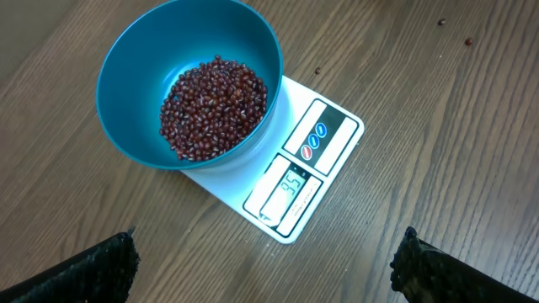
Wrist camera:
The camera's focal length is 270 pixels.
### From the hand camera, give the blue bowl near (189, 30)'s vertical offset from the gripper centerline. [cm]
6 centimetres up

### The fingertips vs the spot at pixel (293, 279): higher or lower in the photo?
higher

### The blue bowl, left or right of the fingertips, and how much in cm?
8 centimetres left

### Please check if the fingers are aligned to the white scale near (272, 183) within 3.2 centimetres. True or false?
false

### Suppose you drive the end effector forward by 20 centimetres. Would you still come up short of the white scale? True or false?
false

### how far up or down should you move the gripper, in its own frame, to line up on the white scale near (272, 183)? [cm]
8 centimetres down

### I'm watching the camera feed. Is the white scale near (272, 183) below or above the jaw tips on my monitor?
above

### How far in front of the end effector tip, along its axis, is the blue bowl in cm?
around 24 centimetres

